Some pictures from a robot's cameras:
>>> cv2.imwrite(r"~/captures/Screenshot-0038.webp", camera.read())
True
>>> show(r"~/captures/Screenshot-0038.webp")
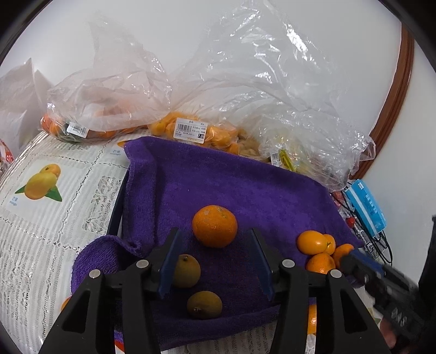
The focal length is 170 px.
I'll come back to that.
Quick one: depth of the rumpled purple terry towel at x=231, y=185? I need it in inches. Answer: 9 inches.
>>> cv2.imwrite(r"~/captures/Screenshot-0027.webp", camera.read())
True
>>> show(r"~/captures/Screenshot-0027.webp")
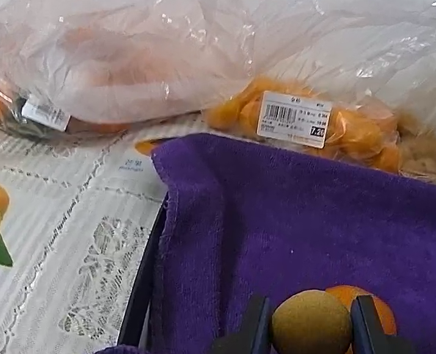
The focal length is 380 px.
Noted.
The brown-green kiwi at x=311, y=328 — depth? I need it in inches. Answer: 4 inches.
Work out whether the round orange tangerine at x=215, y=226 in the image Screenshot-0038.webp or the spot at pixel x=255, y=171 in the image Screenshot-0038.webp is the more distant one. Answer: The spot at pixel x=255, y=171 in the image Screenshot-0038.webp.
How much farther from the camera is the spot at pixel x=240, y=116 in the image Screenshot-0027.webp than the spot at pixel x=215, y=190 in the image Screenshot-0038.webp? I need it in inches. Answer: 3 inches.
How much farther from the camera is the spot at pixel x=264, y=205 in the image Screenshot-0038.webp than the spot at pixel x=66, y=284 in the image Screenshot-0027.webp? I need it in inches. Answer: 2 inches.
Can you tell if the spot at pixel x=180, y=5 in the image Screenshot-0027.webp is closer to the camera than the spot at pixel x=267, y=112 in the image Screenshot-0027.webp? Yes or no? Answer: Yes.
